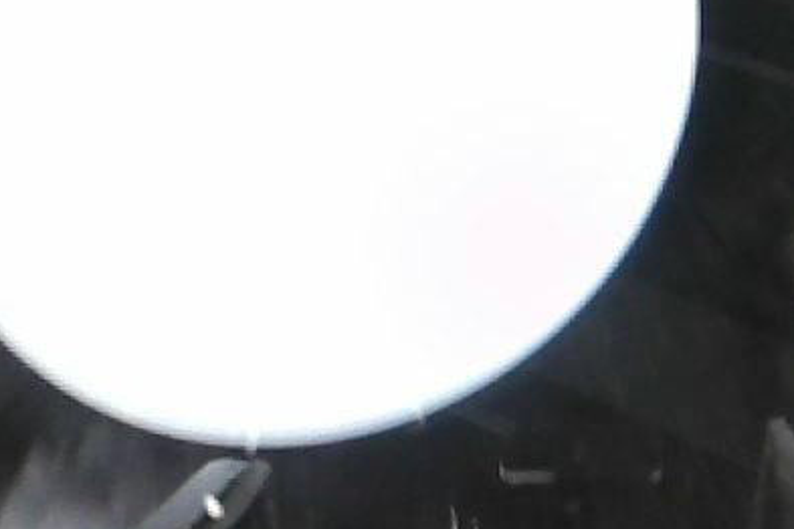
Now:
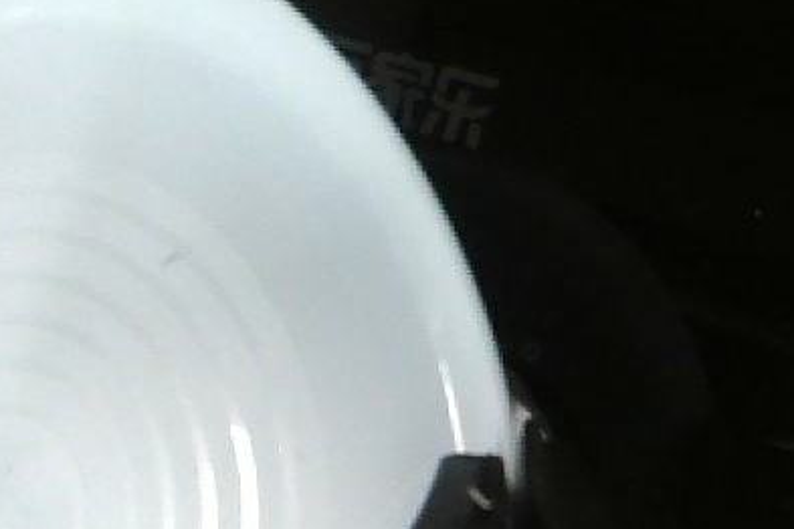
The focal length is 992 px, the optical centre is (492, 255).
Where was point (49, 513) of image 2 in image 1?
out of view
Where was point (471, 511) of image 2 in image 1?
on the gripper
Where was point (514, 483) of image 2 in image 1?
on the gripper
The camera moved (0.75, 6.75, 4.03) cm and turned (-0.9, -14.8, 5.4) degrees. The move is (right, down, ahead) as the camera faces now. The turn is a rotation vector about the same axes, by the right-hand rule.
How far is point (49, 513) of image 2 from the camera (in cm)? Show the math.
In image 1: out of view, so can't triangulate
Depth by eye ≈ 13.9 cm
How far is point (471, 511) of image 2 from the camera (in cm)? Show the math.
In image 1: it moves with the camera, so can't triangulate
Depth by eye ≈ 9.6 cm
